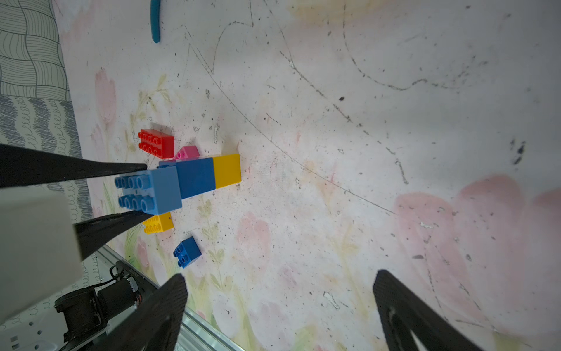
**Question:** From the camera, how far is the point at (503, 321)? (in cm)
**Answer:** around 12.8 centimeters

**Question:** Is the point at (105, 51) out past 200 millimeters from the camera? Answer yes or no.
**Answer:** yes

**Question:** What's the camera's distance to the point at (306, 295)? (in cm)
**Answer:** around 21.1 centimeters

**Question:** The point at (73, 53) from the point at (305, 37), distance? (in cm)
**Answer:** around 64.0 centimeters

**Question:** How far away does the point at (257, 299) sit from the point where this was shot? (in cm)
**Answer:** around 25.4 centimeters

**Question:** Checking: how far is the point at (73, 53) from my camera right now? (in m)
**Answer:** around 0.486 meters

